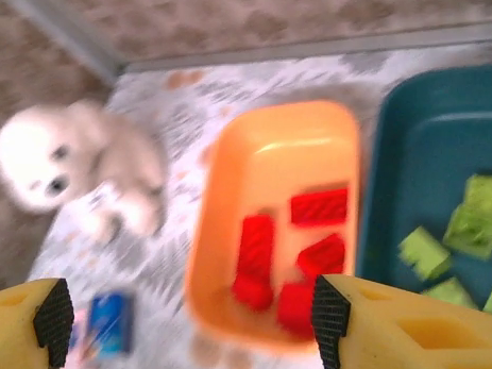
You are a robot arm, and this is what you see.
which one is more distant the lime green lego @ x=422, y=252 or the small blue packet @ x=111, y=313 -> the small blue packet
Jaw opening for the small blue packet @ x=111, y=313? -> roughly 2.2 inches
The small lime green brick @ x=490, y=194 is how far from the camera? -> roughly 13.6 inches
